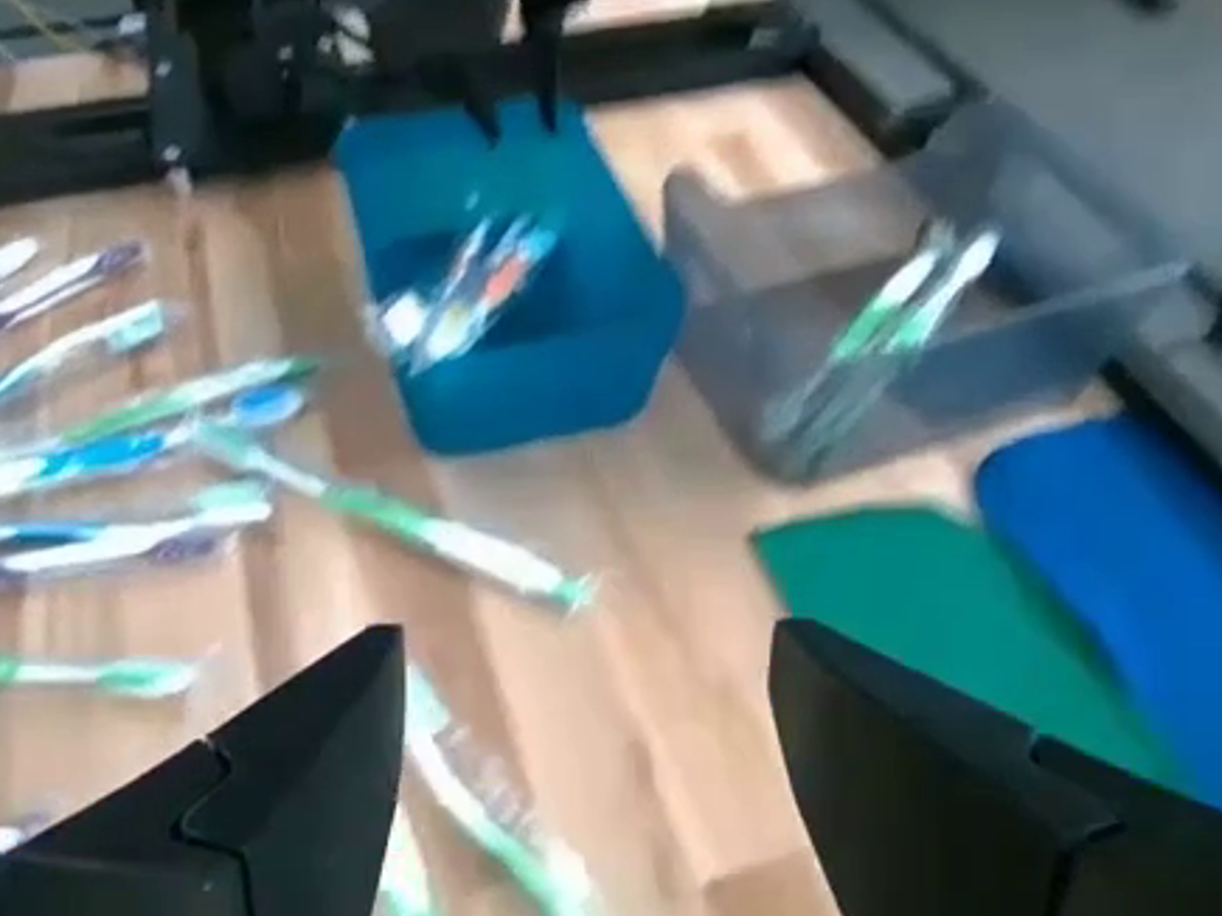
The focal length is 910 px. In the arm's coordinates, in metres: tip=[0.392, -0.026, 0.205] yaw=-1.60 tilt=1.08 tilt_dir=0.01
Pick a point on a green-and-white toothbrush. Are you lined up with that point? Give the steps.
Green-and-white toothbrush: at (442, 540)
Going straight down, the gripper lands: below the picture
Gap right in the picture ≈ -0.055 m
Gap up in the picture ≈ 0.175 m
Picture right, in the arm's axes = (cos(yaw), sin(yaw)) = (cos(-1.60), sin(-1.60)) = (-0.029, -1.000)
Picture up, in the arm's axes = (-sin(yaw), cos(yaw)) = (1.000, -0.029)
Move = gap right · picture right + gap up · picture up = -0.055 · (-0.029, -1.000) + 0.175 · (1.000, -0.029) = (0.177, 0.050) m
Goal = tip + move = (0.392, -0.026) + (0.177, 0.050) = (0.569, 0.024) m
Distance to move = √(0.177² + 0.050²) = 0.184 m
Lined up (within 0.02 m)? 0.184 ≥ 0.02, so no
